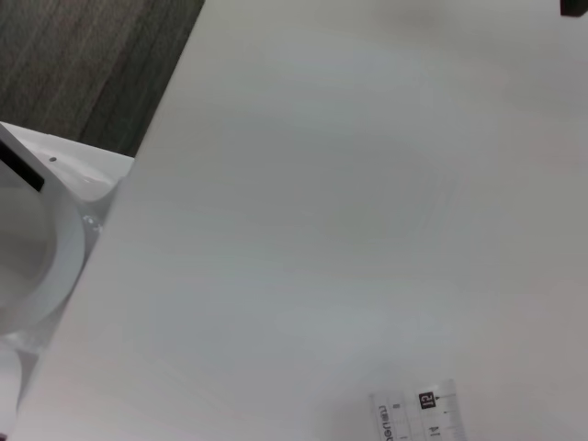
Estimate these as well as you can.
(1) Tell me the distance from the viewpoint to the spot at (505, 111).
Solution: around 9.8 inches
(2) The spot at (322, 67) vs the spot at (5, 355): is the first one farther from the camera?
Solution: nope
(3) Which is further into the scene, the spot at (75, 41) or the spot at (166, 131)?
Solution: the spot at (75, 41)
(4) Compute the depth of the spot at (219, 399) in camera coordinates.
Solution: around 8.2 inches
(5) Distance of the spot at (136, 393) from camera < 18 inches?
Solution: yep
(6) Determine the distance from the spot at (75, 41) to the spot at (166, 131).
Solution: around 43.4 inches
